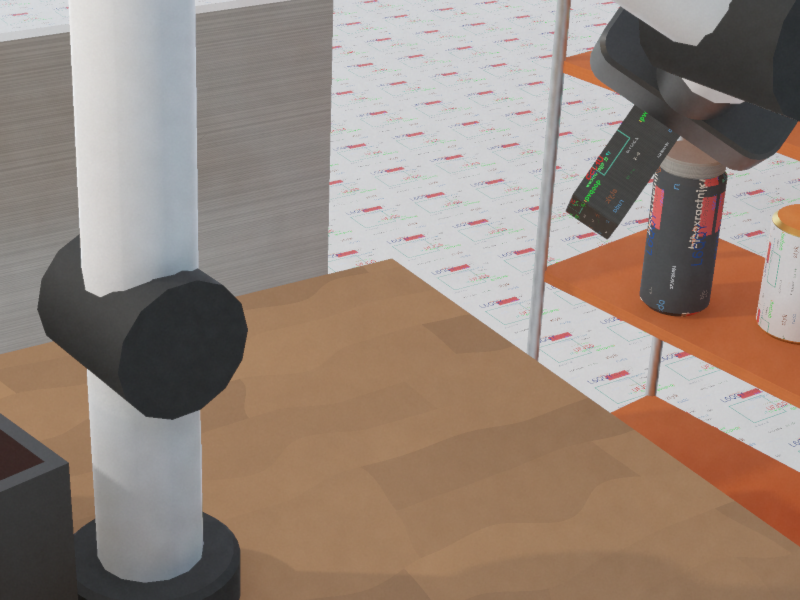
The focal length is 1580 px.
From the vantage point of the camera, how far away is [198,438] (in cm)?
89.6

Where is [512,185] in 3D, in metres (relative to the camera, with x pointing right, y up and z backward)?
(0.241, 0.246, -3.398)

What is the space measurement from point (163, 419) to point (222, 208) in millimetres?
579

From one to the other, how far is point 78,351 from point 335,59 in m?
3.309

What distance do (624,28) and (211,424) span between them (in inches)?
16.14

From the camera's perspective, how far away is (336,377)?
47.20 inches

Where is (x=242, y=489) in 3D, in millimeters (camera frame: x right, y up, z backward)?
(-105, -127, -1061)

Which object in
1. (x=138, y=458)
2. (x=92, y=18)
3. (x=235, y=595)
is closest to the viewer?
(x=92, y=18)

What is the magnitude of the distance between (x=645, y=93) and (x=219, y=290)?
302mm

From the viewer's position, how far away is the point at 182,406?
852mm

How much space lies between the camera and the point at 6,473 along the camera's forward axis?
809 mm

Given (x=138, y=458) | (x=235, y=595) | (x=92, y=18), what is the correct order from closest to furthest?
(x=92, y=18) → (x=138, y=458) → (x=235, y=595)

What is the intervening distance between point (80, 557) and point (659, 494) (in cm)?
39.2

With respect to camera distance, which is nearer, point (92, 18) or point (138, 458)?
point (92, 18)

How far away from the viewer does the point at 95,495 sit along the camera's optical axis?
90.9 centimetres

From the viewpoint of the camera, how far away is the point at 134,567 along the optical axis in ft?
2.978

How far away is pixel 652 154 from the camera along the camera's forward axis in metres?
1.061

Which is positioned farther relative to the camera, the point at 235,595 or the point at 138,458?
the point at 235,595

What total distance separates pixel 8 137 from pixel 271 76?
243mm

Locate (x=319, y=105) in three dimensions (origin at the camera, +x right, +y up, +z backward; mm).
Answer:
(-73, 176, -1436)

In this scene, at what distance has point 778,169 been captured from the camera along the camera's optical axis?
3.541m

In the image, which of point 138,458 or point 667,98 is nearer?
point 138,458

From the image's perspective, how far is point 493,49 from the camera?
4221 millimetres
